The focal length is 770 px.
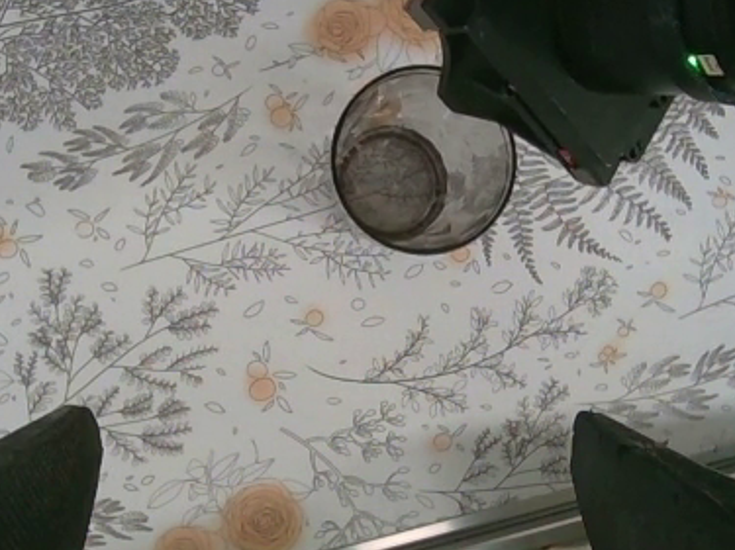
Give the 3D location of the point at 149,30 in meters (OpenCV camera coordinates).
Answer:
(-0.102, -0.115, 0.363)

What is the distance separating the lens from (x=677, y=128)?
0.404 metres

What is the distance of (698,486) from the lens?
0.345ft

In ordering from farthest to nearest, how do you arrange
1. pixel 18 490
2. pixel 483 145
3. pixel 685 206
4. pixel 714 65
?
pixel 685 206, pixel 483 145, pixel 714 65, pixel 18 490

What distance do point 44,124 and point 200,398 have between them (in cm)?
14.8

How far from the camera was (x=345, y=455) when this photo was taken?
14.76 inches

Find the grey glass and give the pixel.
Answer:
[420,165]

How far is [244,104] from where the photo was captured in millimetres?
369

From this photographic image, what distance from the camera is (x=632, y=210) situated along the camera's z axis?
400mm

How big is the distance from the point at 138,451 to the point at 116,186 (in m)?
0.127

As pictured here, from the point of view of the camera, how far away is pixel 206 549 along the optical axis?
1.192ft

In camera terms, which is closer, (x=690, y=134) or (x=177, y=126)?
(x=177, y=126)

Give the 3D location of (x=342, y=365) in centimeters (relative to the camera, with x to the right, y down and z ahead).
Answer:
(-1.3, 4.4, 37.5)

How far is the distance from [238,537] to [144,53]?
23.6cm

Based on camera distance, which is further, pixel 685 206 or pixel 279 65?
pixel 685 206

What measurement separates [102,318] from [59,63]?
0.394 ft

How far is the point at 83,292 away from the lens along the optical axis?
1.168 feet

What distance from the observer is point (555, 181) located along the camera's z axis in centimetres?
39.4
